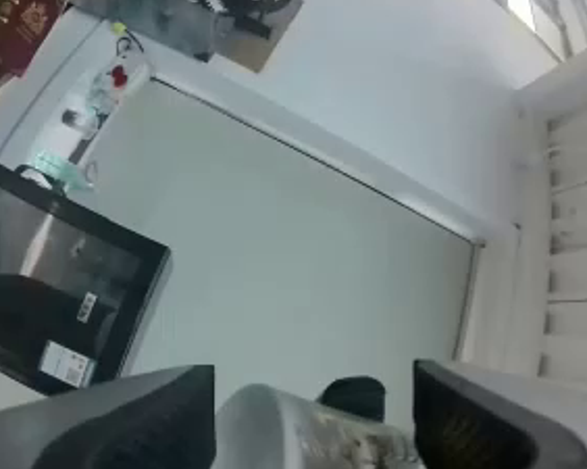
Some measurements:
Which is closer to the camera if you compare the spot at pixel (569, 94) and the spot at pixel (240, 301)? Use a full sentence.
Weighing the spot at pixel (569, 94) against the spot at pixel (240, 301) for camera distance, the nearer is the spot at pixel (240, 301).
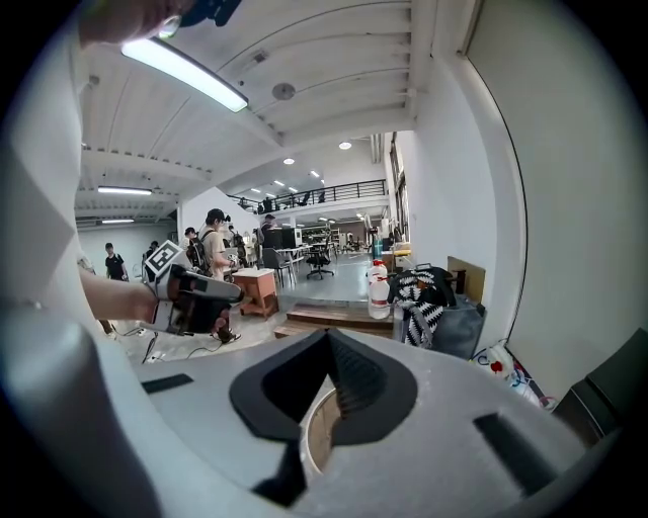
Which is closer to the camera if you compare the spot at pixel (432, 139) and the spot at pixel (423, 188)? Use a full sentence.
Weighing the spot at pixel (432, 139) against the spot at pixel (423, 188) for camera distance, the nearer is the spot at pixel (432, 139).
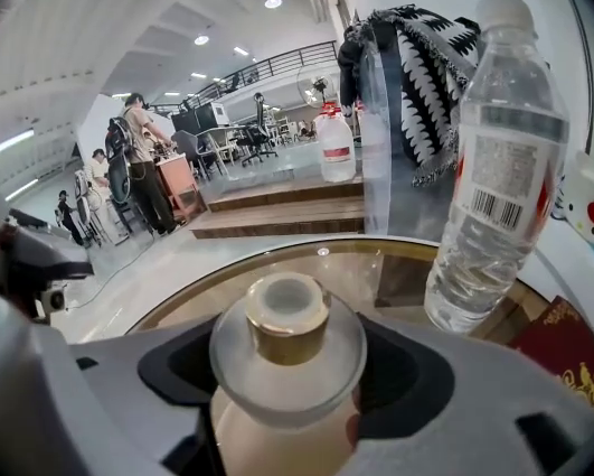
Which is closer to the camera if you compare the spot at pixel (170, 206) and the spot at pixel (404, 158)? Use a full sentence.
Weighing the spot at pixel (170, 206) against the spot at pixel (404, 158) for camera distance, the nearer is the spot at pixel (404, 158).
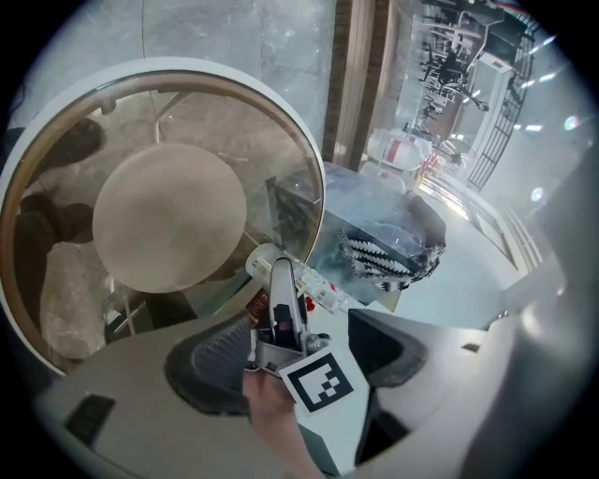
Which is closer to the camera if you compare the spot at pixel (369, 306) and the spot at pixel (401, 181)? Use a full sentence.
Weighing the spot at pixel (369, 306) against the spot at pixel (401, 181) for camera distance, the nearer is the spot at pixel (369, 306).
